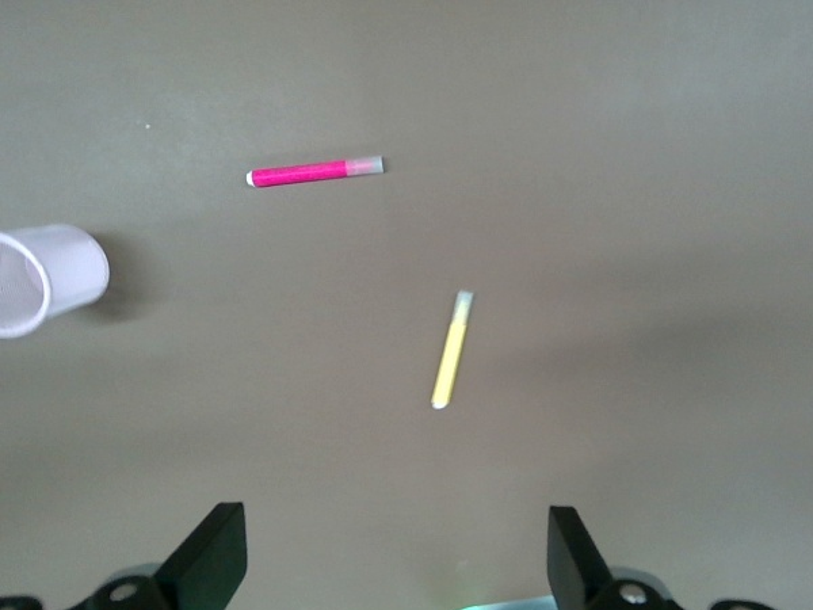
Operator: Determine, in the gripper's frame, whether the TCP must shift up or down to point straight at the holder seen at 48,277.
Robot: up
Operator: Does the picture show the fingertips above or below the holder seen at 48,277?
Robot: below
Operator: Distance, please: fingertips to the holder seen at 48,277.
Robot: about 43.9 cm
